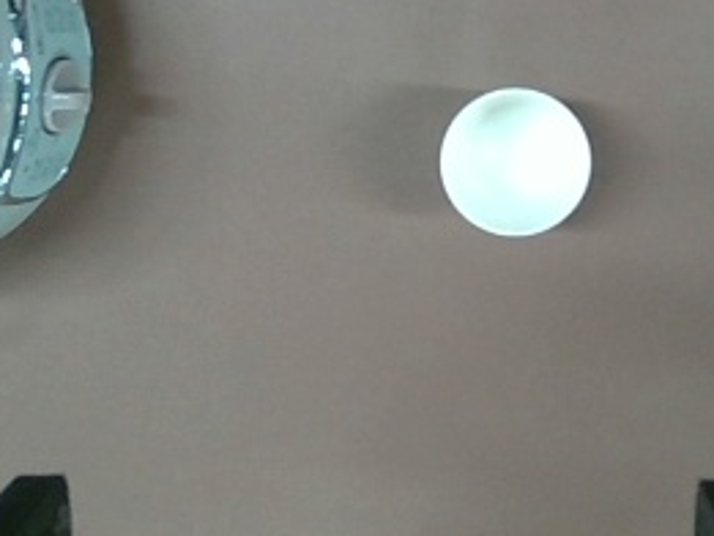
point (25, 531) depth (from camera) ... 5.7 inches
straight-line distance point (105, 474) to point (389, 389) ... 7.5 inches
point (105, 474) distance from lens ... 27.9 inches
point (389, 397) depth estimate ... 26.5 inches
distance from camera to point (154, 225) ... 26.2 inches
Euclidean distance point (154, 225) to point (25, 531) ... 20.9 inches
